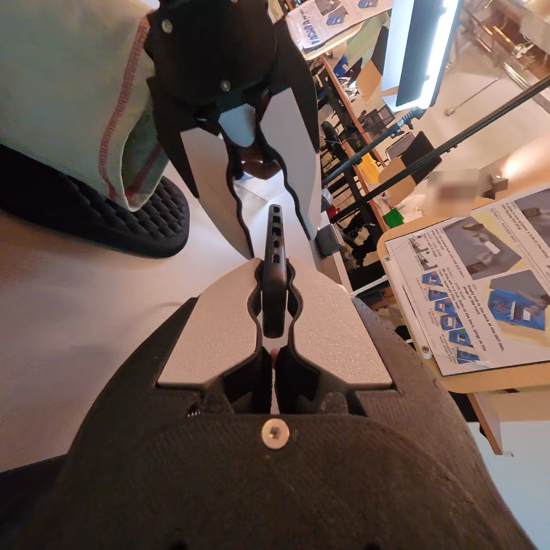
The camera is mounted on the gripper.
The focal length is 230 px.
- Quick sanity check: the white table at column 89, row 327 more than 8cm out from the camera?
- Yes.
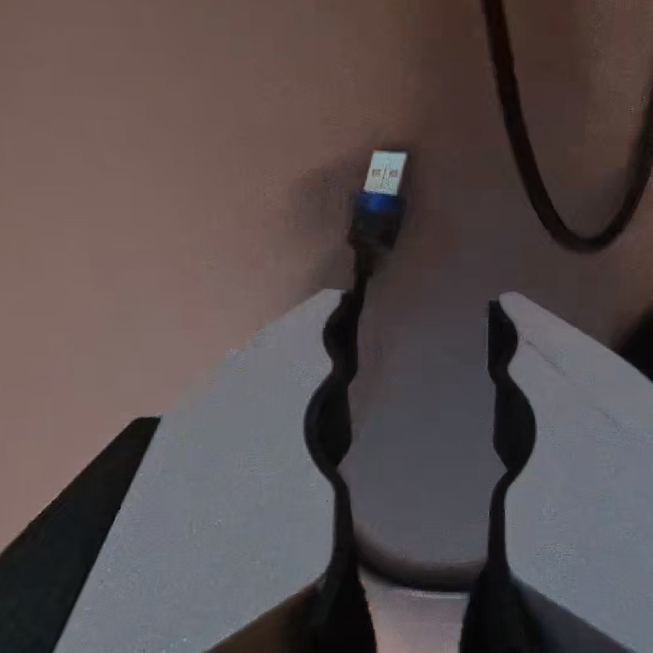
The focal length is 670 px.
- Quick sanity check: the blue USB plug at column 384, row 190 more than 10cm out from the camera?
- Yes.
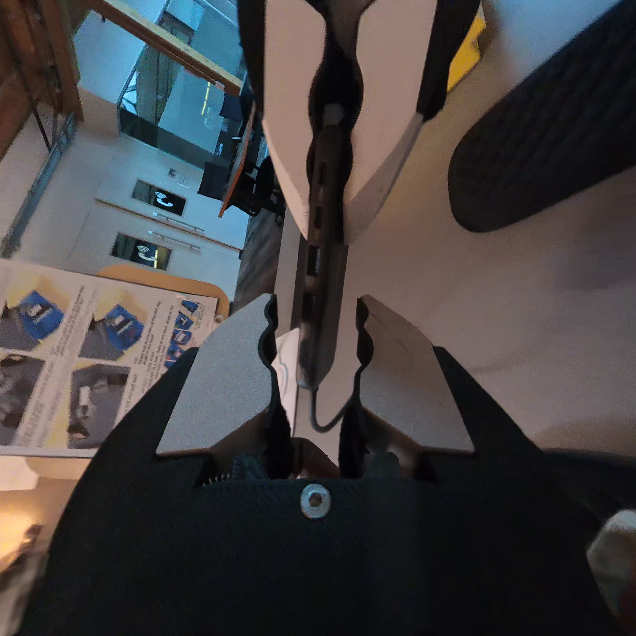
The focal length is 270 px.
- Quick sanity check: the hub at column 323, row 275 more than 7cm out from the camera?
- Yes.
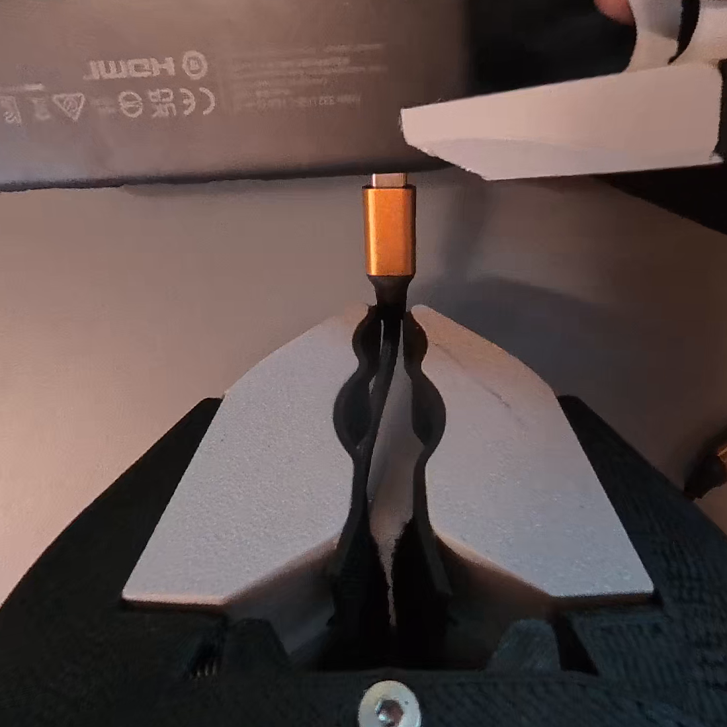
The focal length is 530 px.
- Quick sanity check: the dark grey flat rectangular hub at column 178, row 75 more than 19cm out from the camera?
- No.
